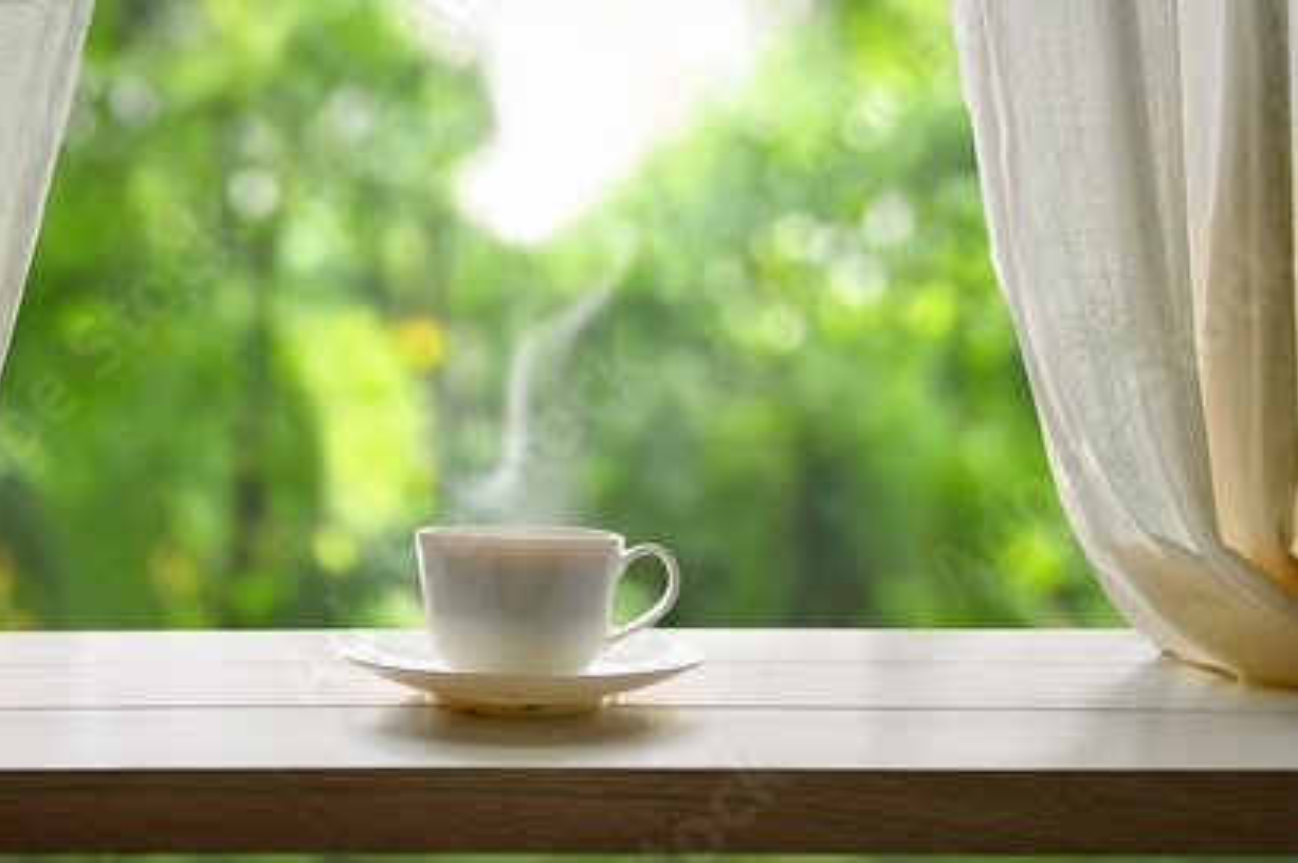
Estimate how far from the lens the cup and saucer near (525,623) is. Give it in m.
Looks like 1.125m.
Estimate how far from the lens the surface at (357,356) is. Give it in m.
Looks like 1.509m.
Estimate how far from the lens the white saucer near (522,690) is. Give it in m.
Looks like 1.116m.
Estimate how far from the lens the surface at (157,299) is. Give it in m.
Looks like 1.511m.
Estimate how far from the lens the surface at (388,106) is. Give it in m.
Looks like 1.507m.
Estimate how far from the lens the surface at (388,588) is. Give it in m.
Looks like 1.509m.
